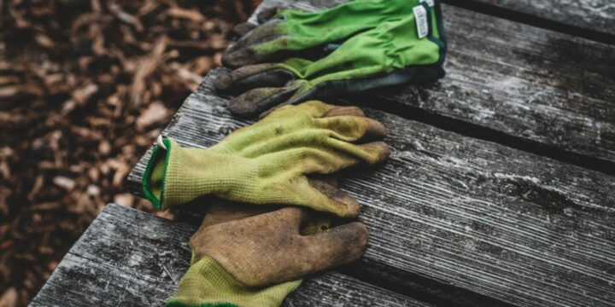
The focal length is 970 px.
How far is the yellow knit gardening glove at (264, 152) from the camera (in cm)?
82.6
